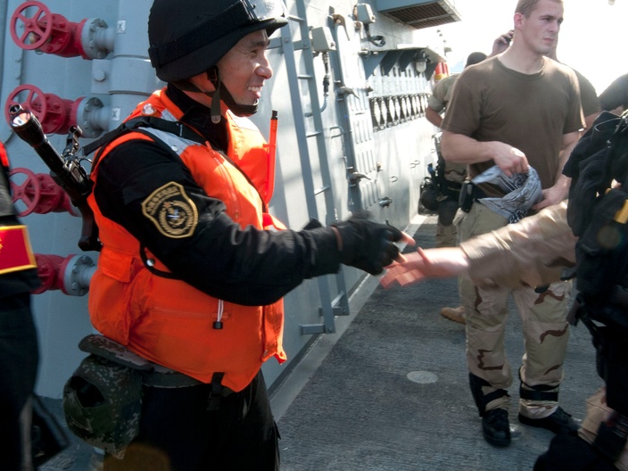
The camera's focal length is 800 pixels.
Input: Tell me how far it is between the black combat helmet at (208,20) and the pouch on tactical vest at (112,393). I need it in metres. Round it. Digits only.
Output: 0.9
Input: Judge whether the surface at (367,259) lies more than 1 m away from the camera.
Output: Yes.
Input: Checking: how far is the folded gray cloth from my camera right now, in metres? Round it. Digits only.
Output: 3.0
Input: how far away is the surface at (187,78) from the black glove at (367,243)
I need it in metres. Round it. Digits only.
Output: 0.6
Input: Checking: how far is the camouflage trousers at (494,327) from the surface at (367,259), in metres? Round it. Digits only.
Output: 1.3
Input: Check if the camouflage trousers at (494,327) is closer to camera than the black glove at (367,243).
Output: No.
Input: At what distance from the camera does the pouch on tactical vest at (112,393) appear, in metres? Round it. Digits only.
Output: 1.8
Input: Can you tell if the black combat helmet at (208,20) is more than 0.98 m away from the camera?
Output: Yes.
